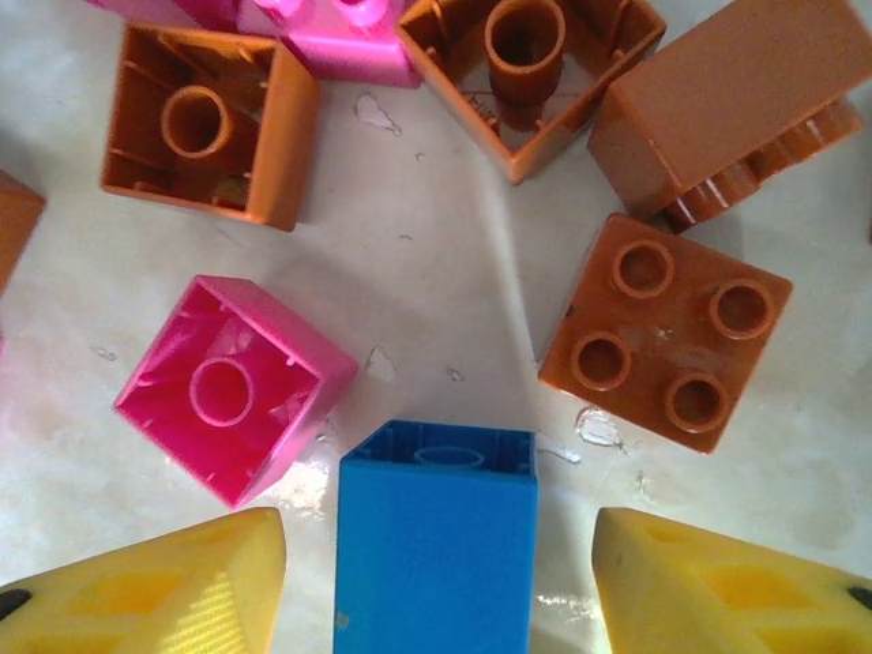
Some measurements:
How far would my fingertips travel in a straight line to get to the pink brick at (x=232, y=388)? Give it in centimeters. Roughly is fine. Say it as you would aloud.
Five centimetres
What left-right and up-down translation of the end effector aligns it with the brown brick at (x=664, y=334), leaving depth alone? Give it in centimeters. Roughly is fine. Say it as you would aloud.
Right: four centimetres; up: three centimetres
How much space is there between your fingertips and the blue brick at (x=436, y=538)? Give it in centimeters. Roughly is fine. Say it as you would aloud.
One centimetre
